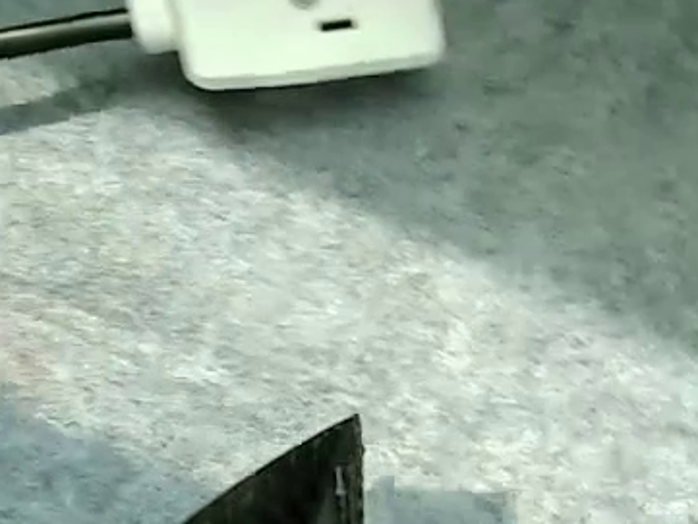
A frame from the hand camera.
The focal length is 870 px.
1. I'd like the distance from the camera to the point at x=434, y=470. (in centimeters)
20.2 centimeters.
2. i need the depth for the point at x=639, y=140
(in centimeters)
18.5 centimeters.
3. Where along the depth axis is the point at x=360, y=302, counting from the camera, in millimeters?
195 millimeters.
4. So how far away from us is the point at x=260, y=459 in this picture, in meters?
0.203 meters.
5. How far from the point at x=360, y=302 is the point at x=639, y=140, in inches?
2.7 inches.
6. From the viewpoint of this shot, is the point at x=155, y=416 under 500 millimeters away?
Yep.
